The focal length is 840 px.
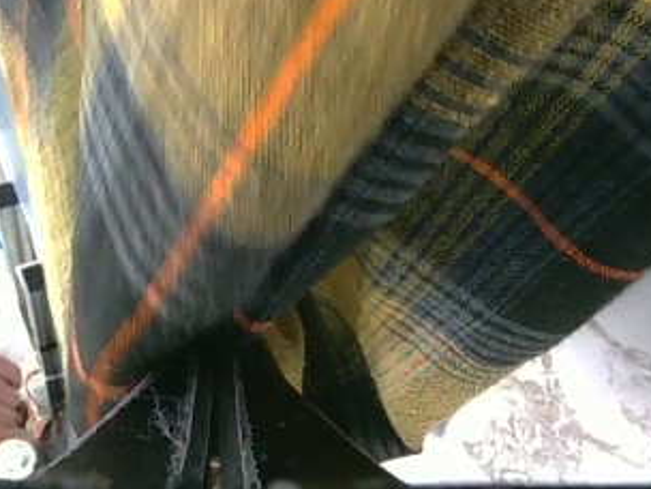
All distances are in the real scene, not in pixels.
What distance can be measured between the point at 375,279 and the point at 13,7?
10.2cm

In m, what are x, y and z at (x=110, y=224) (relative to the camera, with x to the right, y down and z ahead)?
(-0.027, -0.003, 0.105)

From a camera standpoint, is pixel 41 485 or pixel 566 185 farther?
pixel 566 185

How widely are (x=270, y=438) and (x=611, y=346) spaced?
0.075m

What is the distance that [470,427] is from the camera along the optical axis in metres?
0.195

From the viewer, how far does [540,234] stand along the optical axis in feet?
0.363

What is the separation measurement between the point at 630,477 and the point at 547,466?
0.023 metres

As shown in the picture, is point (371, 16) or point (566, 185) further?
point (566, 185)

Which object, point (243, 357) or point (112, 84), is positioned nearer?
point (112, 84)

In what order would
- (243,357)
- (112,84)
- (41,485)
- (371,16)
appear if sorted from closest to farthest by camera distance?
(41,485) < (371,16) < (112,84) < (243,357)

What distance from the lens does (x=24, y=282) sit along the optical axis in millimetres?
885

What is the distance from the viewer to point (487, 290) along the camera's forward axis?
0.392 ft

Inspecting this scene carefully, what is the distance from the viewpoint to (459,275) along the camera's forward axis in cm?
11.9

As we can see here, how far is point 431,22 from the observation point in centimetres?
7.5

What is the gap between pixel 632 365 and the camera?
141 millimetres

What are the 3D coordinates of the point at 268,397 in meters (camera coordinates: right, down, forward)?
(-0.007, 0.019, 0.103)

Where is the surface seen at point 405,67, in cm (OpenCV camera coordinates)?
(0.7, -1.6, 7.7)

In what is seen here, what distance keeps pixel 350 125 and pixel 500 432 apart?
0.390 ft

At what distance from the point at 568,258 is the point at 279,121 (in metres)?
0.049

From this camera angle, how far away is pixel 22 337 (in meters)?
1.091

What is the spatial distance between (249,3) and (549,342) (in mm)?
75

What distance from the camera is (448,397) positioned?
0.138 m

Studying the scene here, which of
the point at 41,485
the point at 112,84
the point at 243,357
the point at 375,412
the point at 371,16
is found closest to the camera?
the point at 41,485
